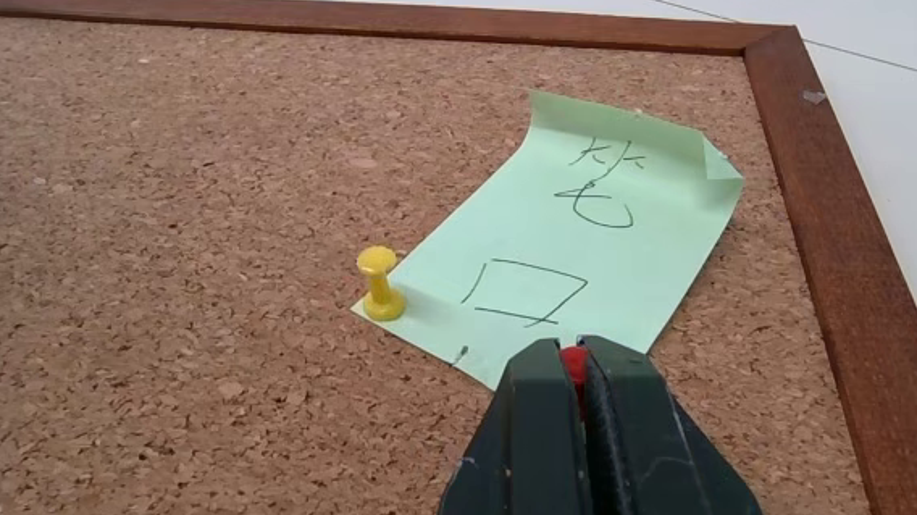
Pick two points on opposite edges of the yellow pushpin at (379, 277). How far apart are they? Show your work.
Actual size ≈ 1.4 cm
Endpoints: (375, 245), (386, 320)
Apparent size = √((386 − 375)² + (320 − 245)²) = 76 px
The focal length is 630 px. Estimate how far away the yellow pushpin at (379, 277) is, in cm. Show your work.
Depth = focal length × actual size / apparent size = 630 × 1.4 / 76 = 11.6 cm
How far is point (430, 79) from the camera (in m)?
0.171
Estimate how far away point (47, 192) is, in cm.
13.6
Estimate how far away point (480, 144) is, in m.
0.151
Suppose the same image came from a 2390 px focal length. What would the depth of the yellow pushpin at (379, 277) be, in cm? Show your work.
Depth = focal length × actual size / apparent size = 2390 × 1.4 / 76 = 44.0 cm
